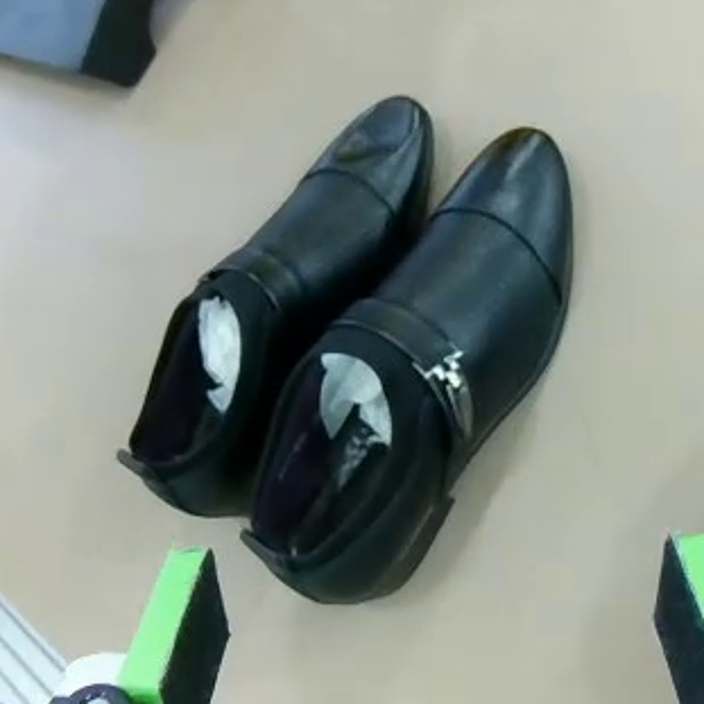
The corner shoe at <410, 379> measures 9.4 cm across.
